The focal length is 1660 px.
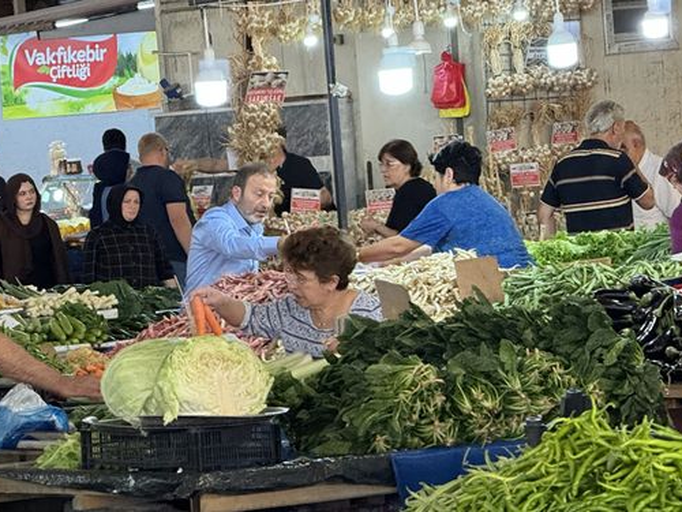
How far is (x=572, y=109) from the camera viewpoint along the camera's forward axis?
50.6 ft

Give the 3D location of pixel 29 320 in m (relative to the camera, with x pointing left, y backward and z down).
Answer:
(1.90, -10.10, 0.39)

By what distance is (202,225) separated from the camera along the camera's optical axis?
9636mm

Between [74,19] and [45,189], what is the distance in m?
3.74

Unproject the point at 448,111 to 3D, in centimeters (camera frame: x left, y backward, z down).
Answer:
(-101, -1562, -136)

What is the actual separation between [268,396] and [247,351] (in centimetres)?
48

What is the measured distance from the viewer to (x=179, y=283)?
41.2 feet

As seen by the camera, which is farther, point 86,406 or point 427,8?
point 427,8

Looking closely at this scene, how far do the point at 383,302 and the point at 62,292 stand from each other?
4.81 metres

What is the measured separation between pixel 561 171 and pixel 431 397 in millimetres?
6153

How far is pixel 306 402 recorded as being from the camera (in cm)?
576

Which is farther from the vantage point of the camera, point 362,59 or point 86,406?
point 362,59

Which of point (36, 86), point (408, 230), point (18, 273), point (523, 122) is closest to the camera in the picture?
point (408, 230)

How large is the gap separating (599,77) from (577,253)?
5.66 meters

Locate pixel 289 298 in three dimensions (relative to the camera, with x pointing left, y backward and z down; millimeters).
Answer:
(224, -7276, 185)

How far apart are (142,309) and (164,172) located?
5.45ft

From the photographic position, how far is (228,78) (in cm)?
1305

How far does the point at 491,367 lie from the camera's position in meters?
5.39

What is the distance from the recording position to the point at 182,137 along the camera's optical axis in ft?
45.3

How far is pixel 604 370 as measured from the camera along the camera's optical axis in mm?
5510

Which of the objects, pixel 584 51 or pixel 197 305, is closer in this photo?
pixel 197 305

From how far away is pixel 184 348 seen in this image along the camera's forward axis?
16.9 feet

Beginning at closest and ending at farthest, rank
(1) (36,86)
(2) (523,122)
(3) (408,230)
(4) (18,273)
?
1. (3) (408,230)
2. (4) (18,273)
3. (2) (523,122)
4. (1) (36,86)
